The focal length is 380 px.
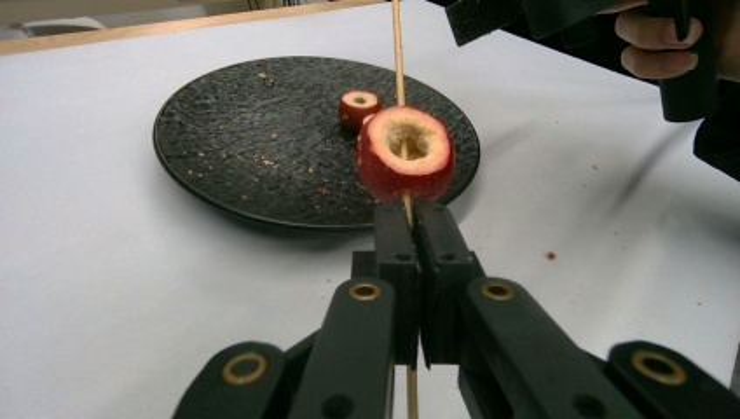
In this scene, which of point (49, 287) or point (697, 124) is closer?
point (49, 287)

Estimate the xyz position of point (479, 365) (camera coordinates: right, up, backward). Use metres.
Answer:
(0.020, -0.029, -0.069)

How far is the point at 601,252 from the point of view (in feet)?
0.736

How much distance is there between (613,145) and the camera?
32.5 centimetres

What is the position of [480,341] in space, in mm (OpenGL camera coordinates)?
(19, -22, -64)

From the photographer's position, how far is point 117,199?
8.21 inches

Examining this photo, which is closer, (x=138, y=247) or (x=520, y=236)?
(x=138, y=247)

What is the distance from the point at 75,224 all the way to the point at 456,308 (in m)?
0.205

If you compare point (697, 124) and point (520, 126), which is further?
point (697, 124)

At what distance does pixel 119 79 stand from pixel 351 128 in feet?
0.656

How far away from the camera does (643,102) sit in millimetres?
402

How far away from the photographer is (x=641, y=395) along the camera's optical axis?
5.1 cm

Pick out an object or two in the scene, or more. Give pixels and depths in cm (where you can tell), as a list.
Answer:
- black round plate (262,131): 25.5 cm
- thin wooden skewer (398,53)

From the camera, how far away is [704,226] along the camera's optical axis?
0.835ft

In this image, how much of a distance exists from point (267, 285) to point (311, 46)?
1.016ft

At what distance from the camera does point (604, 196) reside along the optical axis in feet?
0.880

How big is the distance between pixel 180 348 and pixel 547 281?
7.10 inches

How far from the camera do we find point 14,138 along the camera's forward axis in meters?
0.235
